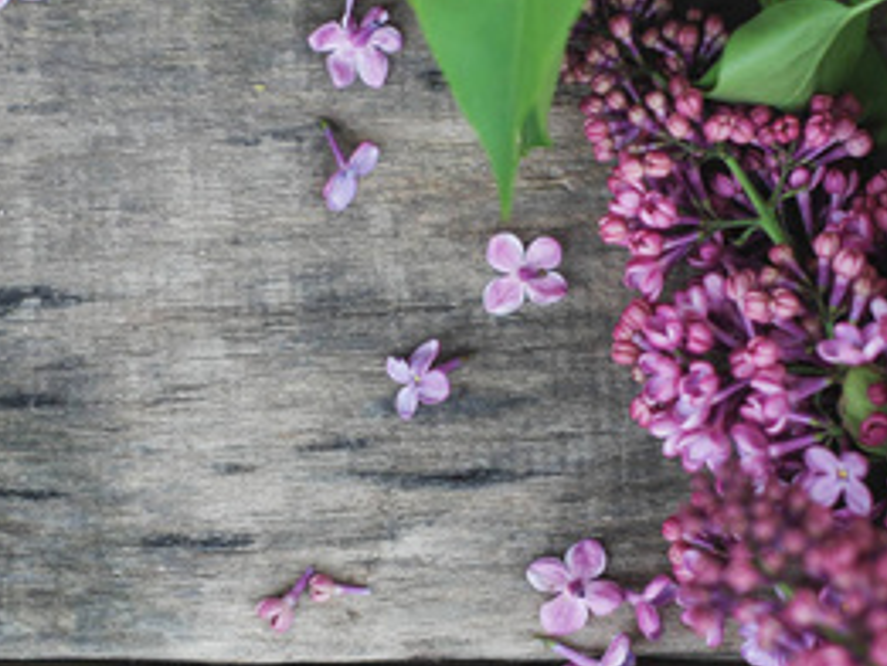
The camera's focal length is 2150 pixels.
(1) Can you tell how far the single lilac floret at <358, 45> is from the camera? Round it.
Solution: Approximately 0.45 metres
